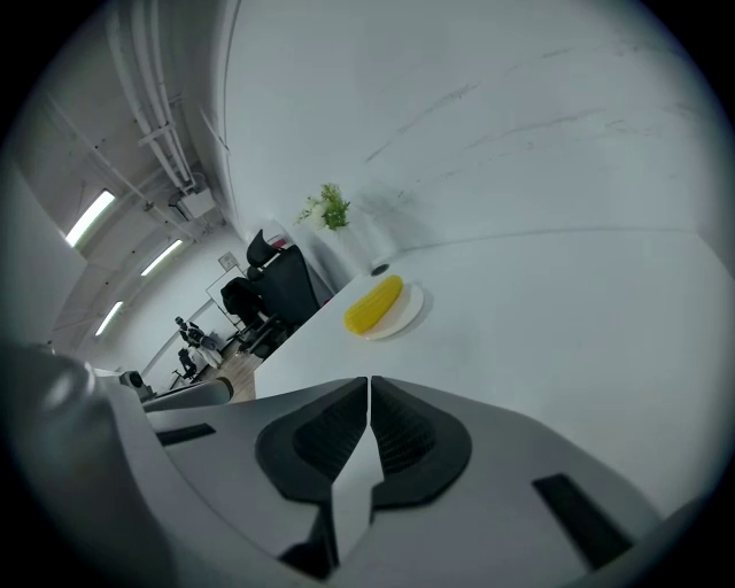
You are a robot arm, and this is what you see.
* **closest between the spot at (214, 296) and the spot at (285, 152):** spot at (285, 152)
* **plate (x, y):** (410, 314)
